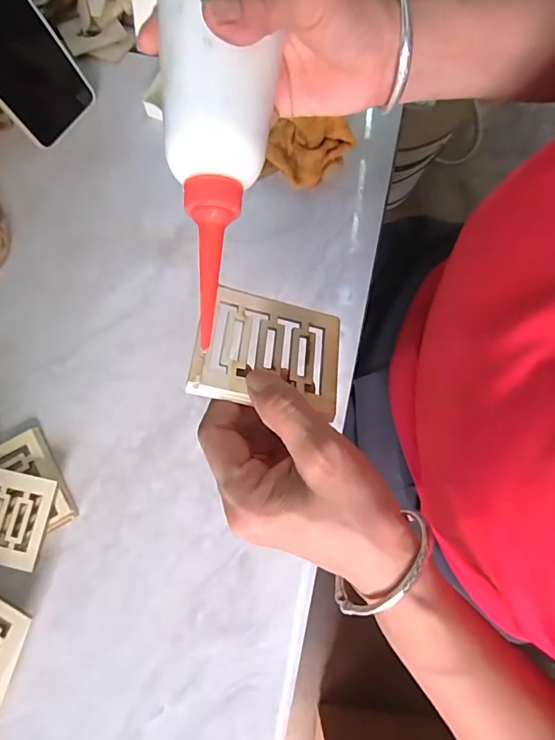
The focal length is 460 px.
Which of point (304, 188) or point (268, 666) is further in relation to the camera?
point (304, 188)

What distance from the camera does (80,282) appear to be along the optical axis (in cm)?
40.8

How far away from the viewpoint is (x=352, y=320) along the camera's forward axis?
0.409 m

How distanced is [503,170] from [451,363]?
3.555 ft

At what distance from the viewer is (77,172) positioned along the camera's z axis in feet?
1.402

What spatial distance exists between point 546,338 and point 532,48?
18.5cm

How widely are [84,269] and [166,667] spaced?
330 millimetres

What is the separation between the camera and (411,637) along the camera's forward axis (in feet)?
0.717

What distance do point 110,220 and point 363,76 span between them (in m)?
0.268

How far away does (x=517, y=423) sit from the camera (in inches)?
8.45

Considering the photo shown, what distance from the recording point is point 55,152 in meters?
0.431

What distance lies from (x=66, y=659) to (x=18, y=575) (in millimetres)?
71

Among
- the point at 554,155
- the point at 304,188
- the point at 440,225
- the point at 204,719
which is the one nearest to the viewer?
the point at 554,155

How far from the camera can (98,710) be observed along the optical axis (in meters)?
0.339

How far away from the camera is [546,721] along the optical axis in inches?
8.72

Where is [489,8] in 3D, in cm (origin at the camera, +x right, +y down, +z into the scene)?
(11.8, -20.2, 24.9)

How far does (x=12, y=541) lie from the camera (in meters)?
0.352

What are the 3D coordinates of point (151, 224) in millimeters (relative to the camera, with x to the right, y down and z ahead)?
(-119, -138, 420)

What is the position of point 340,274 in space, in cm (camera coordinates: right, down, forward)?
(5.7, -8.9, 41.8)

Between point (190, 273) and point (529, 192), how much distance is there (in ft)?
0.890

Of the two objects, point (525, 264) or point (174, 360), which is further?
point (174, 360)

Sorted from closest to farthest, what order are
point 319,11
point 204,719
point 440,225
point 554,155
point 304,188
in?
point 319,11 < point 554,155 < point 204,719 < point 304,188 < point 440,225

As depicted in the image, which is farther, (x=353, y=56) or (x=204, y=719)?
(x=204, y=719)
